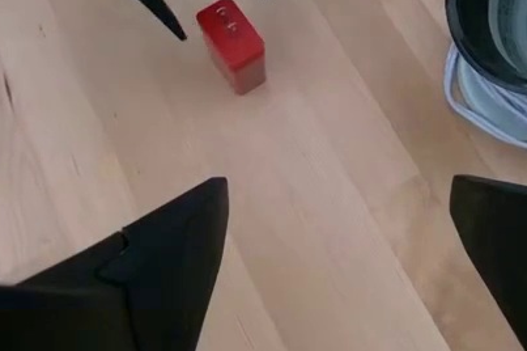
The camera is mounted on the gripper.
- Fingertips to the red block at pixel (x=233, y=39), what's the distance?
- The fingertips are 7.5 in from the red block at pixel (x=233, y=39).
